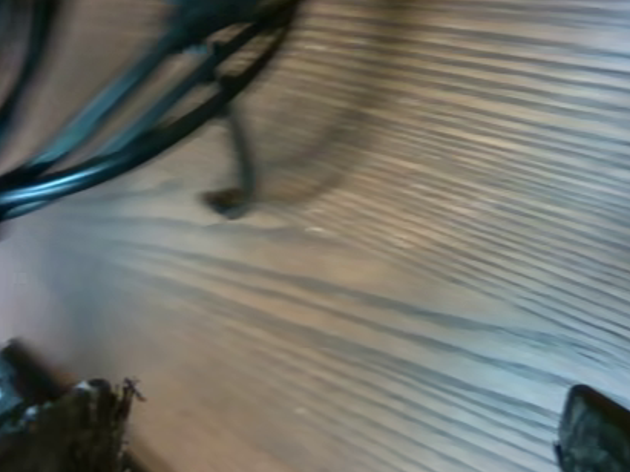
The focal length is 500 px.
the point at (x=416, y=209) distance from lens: 16 centimetres.
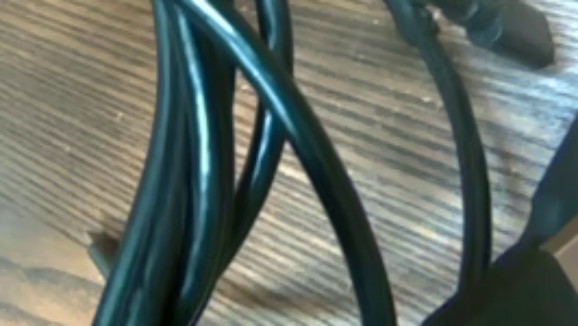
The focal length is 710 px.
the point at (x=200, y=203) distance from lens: 9 centimetres.
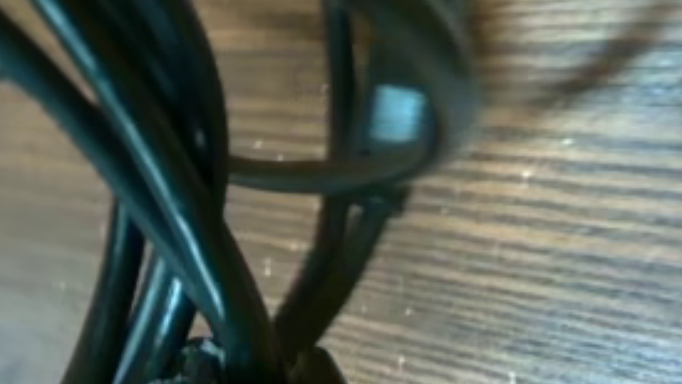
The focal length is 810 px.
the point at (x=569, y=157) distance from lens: 14 centimetres.
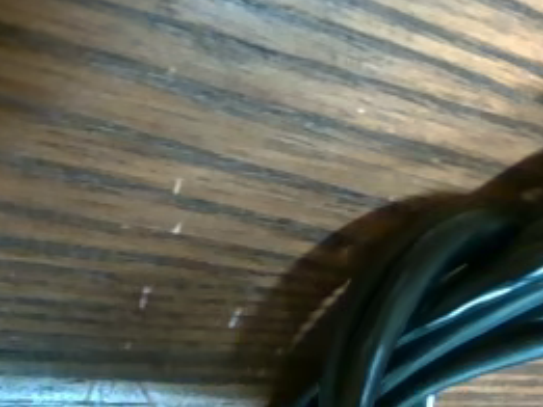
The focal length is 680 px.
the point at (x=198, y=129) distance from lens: 8 centimetres.
